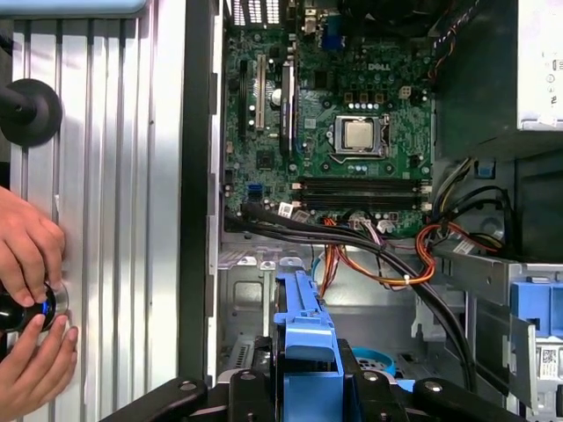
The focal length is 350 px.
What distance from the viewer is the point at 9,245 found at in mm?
365

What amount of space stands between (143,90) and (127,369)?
347 mm

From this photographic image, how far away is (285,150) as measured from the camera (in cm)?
34.5

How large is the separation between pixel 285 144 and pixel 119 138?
22.6cm

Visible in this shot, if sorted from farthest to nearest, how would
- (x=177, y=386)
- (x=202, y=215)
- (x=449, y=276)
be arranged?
(x=449, y=276) → (x=202, y=215) → (x=177, y=386)

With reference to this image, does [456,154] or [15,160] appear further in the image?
[15,160]

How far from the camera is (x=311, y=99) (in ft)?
1.346

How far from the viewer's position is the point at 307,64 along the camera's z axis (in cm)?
41.1

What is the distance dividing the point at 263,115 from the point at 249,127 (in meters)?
0.021

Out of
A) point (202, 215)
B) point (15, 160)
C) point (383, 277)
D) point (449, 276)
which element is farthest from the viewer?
point (15, 160)

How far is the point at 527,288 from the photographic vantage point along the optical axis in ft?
0.837

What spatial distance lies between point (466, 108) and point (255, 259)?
262mm

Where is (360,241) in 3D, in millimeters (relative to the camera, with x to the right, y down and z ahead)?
(78, 26, 345)

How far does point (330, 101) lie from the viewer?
1.342ft

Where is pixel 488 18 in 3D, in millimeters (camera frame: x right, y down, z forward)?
(187, -178, 311)

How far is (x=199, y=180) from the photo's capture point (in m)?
0.254

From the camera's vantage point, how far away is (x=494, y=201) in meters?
0.415

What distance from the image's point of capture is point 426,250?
0.386m

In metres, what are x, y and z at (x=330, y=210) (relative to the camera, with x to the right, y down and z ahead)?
(0.057, -0.006, 0.407)

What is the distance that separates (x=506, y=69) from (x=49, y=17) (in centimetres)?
49.0

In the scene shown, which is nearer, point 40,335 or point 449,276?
point 449,276

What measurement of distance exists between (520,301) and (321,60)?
0.321m

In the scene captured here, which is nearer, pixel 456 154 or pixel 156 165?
pixel 456 154
